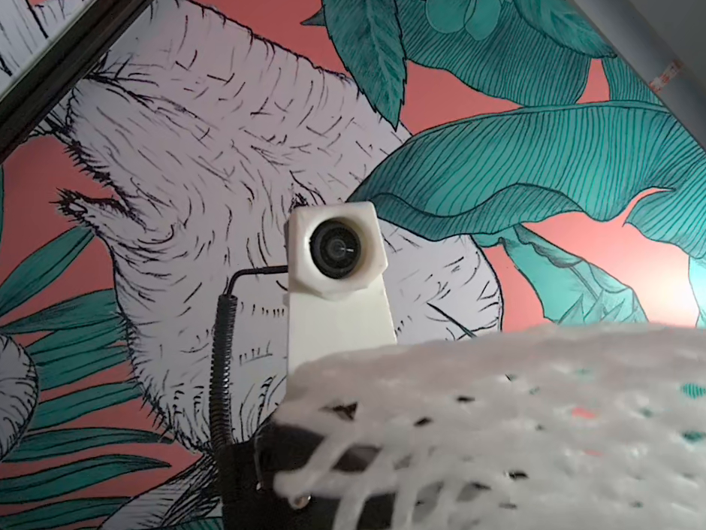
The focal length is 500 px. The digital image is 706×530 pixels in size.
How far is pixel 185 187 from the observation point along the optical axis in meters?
0.708

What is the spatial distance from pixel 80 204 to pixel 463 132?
1.633 ft

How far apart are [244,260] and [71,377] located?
24.8 centimetres

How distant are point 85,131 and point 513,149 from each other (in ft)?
1.814

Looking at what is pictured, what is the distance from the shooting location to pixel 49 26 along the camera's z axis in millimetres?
671

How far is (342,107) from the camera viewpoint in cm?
70.5

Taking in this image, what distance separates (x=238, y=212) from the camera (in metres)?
0.705

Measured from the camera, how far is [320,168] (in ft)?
2.308

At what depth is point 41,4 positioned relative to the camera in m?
0.644

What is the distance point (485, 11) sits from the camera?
2.297 ft

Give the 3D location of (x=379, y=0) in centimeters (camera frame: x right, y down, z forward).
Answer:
(4.3, -33.5, 70.8)

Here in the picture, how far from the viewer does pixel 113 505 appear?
2.272ft

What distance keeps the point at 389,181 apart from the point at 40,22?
42.6 cm

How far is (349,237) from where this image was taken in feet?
0.680

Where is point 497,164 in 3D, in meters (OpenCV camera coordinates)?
(0.206, -0.133, 0.693)

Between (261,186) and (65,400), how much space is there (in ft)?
1.140

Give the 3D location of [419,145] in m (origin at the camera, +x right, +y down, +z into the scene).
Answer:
(0.096, -0.153, 0.698)

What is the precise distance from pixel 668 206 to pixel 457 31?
39.0 centimetres
